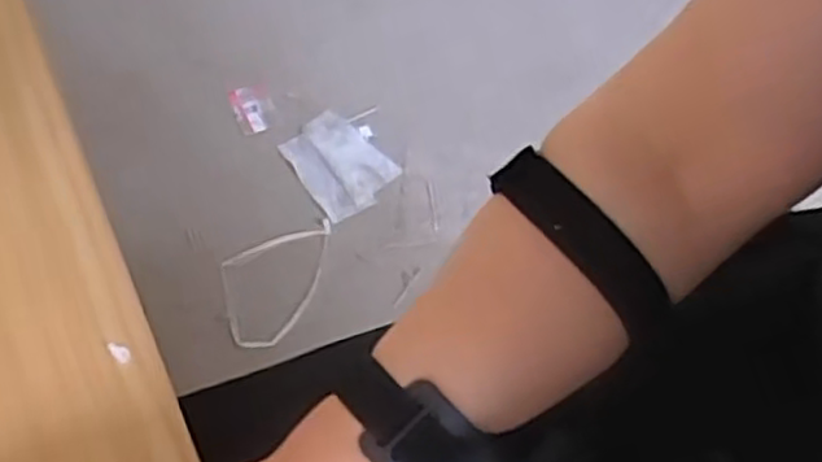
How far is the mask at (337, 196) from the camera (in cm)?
109.9
